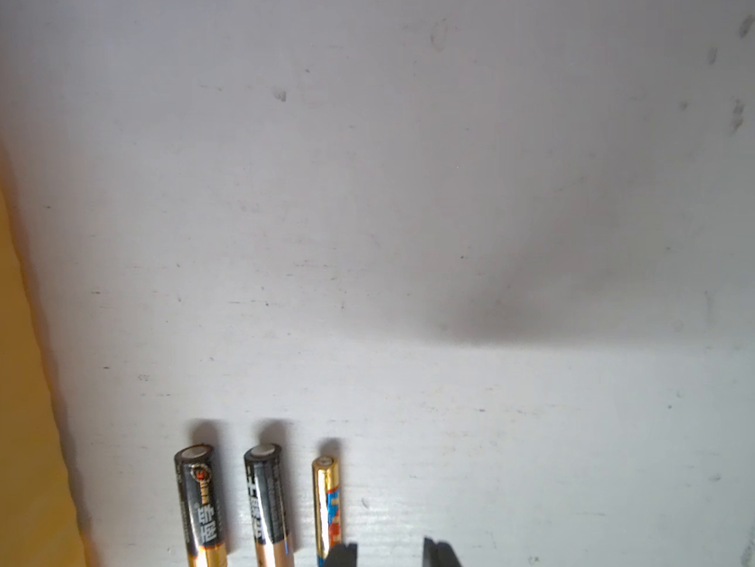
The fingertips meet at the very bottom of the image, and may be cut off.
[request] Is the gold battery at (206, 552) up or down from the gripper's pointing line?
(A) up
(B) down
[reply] B
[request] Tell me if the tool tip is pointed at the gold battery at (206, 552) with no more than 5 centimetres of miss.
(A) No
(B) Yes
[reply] A
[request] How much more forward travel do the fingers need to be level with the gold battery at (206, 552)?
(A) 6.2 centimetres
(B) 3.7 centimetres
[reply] B
